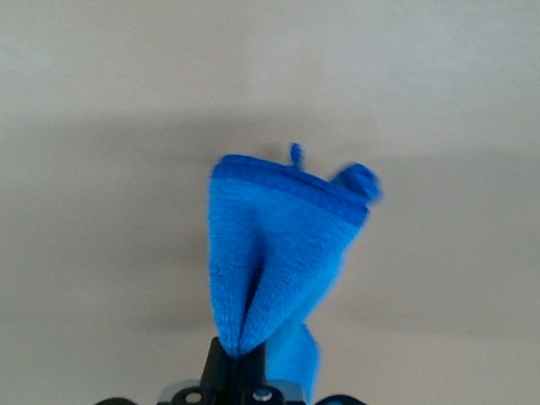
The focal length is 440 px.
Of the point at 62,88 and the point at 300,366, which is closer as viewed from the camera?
the point at 300,366

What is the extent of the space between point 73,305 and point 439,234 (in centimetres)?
31.2

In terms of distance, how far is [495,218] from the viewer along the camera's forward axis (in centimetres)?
32.2

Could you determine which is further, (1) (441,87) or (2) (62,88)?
(2) (62,88)

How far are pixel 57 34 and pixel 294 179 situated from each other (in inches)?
10.65

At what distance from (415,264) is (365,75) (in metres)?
0.148

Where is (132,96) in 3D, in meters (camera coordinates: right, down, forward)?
(-0.105, -0.081, 0.330)

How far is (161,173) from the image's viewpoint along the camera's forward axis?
1.123 ft

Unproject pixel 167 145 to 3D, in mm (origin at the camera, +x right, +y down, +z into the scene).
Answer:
(-80, -44, 336)

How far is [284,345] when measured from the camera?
18.3cm

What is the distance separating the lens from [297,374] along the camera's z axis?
0.673ft

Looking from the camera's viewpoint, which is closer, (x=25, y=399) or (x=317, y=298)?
(x=317, y=298)

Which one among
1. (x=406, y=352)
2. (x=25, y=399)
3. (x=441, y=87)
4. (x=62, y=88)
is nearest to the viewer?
(x=441, y=87)

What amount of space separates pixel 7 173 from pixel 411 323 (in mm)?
351

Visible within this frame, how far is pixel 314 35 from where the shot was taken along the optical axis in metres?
0.306

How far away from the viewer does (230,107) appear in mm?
324

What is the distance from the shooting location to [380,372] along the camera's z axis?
36.5 cm

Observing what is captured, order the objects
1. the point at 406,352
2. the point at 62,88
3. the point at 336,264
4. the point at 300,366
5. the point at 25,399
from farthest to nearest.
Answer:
the point at 25,399
the point at 406,352
the point at 62,88
the point at 300,366
the point at 336,264

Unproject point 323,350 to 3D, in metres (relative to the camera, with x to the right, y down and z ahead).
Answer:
(0.045, 0.124, 0.365)

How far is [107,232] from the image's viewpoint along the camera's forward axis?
36.0cm

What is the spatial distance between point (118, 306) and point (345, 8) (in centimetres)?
30.0

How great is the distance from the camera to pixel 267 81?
317 mm

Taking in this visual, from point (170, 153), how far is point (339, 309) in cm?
18.4
